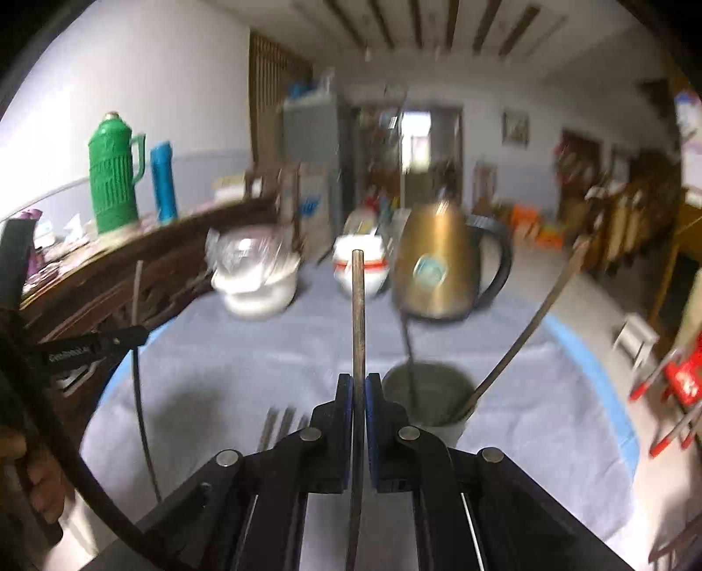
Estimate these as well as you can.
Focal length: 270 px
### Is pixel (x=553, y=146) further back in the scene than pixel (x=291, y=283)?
yes

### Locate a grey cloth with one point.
(x=246, y=352)

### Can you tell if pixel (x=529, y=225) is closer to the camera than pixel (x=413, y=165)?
yes

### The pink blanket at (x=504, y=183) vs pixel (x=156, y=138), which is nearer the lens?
not visible

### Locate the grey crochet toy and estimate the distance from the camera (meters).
grey crochet toy not found

